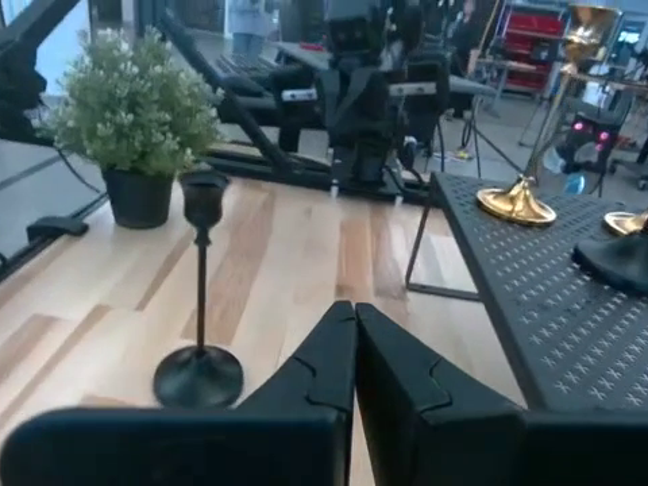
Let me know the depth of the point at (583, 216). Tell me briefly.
Close to 15.3 inches.
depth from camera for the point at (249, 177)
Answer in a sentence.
Its depth is about 28.5 inches.
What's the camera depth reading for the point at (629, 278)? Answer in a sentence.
It's about 10.9 inches away.
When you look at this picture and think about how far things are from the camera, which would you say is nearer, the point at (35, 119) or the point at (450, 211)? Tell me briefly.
Looks like the point at (450, 211).
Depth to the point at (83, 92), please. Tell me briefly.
Depth: 16.2 inches.
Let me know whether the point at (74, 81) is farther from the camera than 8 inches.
yes
